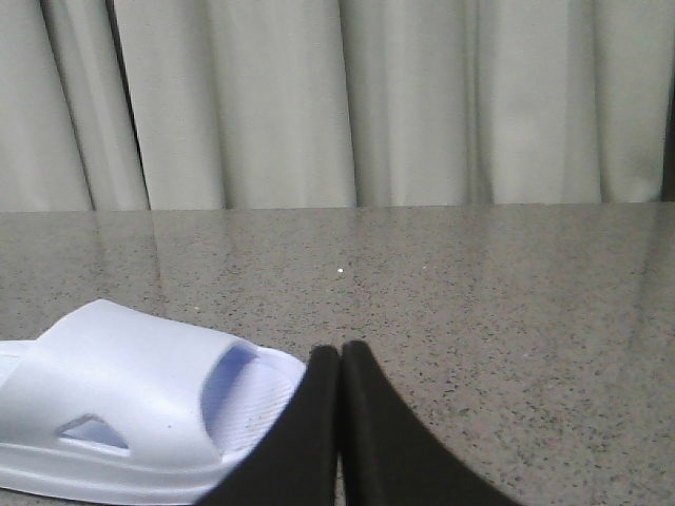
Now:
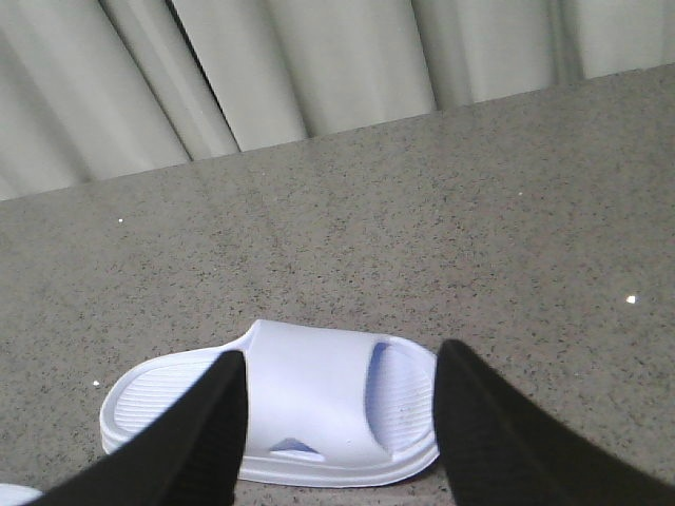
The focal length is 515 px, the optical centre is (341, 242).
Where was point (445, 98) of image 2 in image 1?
[367, 197]
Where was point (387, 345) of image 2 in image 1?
[253, 356]
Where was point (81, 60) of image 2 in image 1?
[9, 81]
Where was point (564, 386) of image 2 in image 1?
[448, 422]
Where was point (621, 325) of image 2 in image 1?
[514, 374]
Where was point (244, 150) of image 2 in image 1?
[154, 208]
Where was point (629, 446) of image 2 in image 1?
[515, 484]
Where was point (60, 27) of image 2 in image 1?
out of view
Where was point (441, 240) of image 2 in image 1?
[338, 292]
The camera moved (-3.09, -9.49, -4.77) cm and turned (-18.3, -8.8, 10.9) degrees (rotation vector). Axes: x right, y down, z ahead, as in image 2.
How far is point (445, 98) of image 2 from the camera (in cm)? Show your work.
Match in image 1: (367, 197)
Lens distortion: small
Corrected for the turn = (367, 197) rotated by (18.3, 8.8, -10.9) degrees = (427, 5)
Disparity in y = 5 - 98 = -93 px
Pixels from centre = 5 - 242 = -237 px
Depth = (focal length * move down - pixels from centre * move ahead) / disparity = (515 * (-9.49) - (-237) * (-4.77)) / (-93) = (-4887.35 - 1130.49) / (-93) = -6017.84 / (-93) = 64.7 cm
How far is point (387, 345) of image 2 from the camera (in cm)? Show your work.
Match in image 1: (253, 356)
Lens distortion: small
Corrected for the turn = (253, 356) rotated by (18.3, 8.8, -10.9) degrees = (341, 196)
Disparity in y = 196 - 345 = -149 px
Pixels from centre = 196 - 242 = -46 px
Depth = (focal length * move down - pixels from centre * move ahead) / disparity = (515 * (-9.49) - (-46) * (-4.77)) / (-149) = (-4887.35 - 219.42) / (-149) = -5106.77 / (-149) = 34.3 cm
